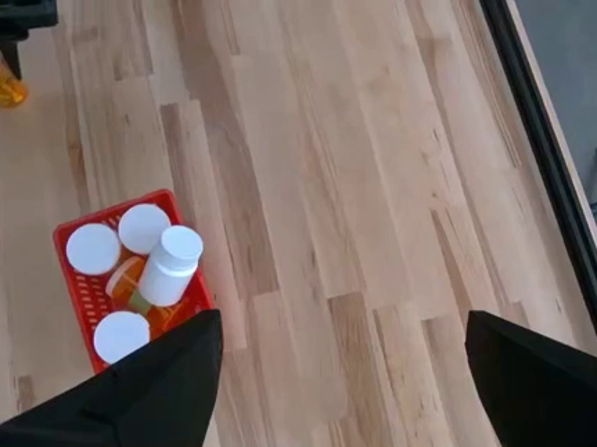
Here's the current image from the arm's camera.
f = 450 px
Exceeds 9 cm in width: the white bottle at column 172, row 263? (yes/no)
no
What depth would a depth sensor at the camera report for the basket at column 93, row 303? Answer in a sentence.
The distance from the camera to the basket at column 93, row 303 is 40.1 cm.
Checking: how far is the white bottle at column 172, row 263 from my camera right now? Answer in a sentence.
The depth of the white bottle at column 172, row 263 is 37.1 cm.
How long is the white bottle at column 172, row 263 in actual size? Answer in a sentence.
From one end to the other, the white bottle at column 172, row 263 is roughly 7.6 cm.
